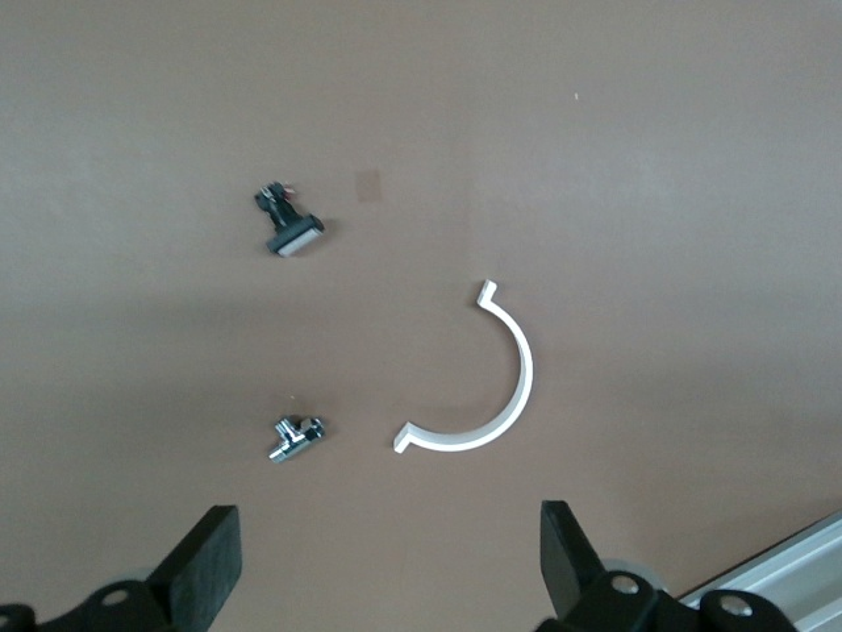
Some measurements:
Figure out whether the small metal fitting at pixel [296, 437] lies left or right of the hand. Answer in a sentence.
Compared with the jaws, the small metal fitting at pixel [296, 437] is off to the left.
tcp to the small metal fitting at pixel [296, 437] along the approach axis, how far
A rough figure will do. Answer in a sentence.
Looking down the gripper's axis, the fingertips are behind the small metal fitting at pixel [296, 437] by 34 centimetres.
